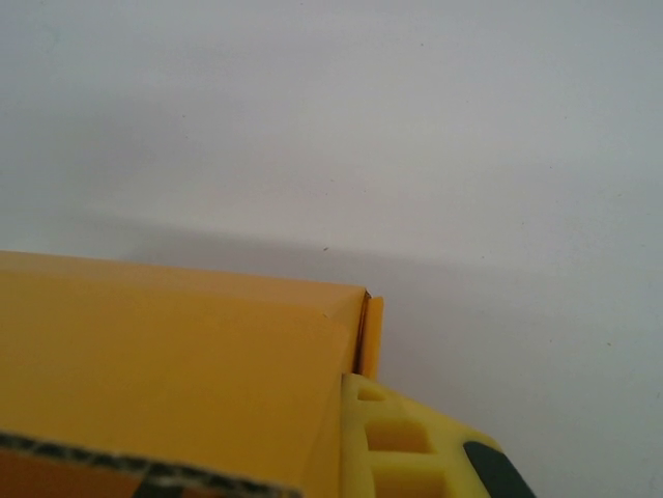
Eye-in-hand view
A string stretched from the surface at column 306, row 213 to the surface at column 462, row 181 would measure 3.7 inches.
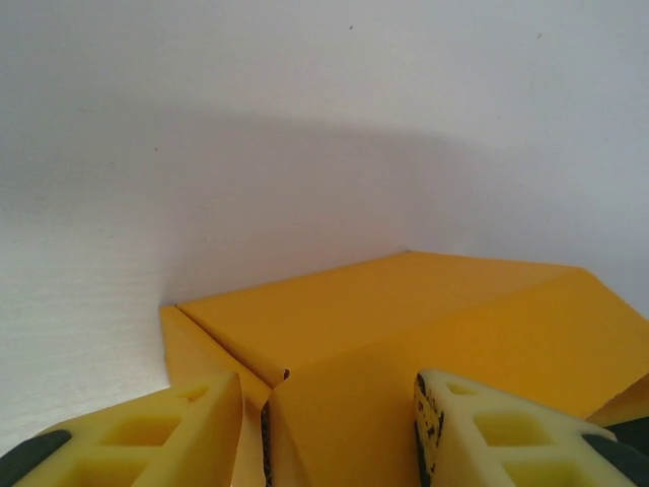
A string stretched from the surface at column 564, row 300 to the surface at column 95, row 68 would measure 8.0 inches.
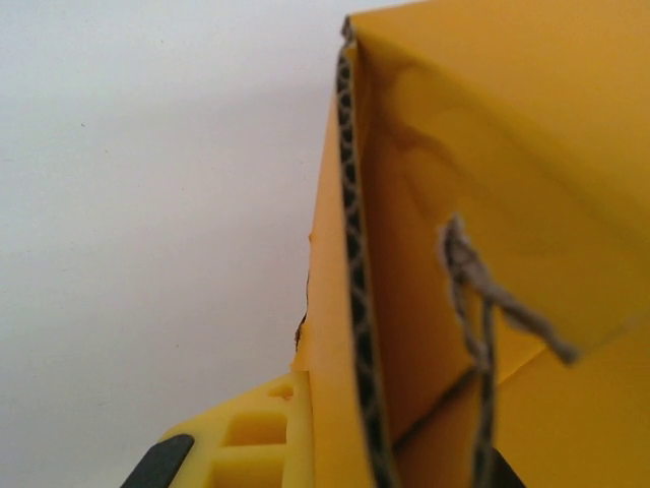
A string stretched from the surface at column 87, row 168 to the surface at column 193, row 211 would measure 2.6 inches.
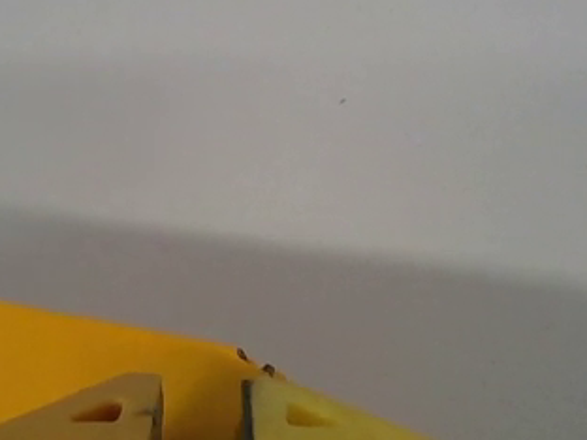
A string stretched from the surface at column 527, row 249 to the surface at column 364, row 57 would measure 4.0 inches.
